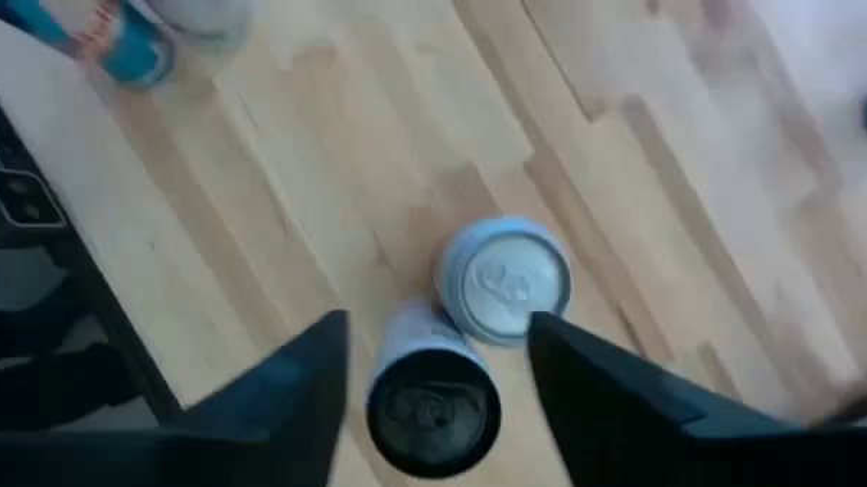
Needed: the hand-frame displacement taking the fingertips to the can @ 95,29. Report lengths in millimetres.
181 mm left, then 83 mm up, then 186 mm forward

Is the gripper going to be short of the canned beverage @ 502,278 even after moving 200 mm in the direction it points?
No

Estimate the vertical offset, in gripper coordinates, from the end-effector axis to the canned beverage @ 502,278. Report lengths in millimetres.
32 mm down

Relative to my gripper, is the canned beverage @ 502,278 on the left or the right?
Right

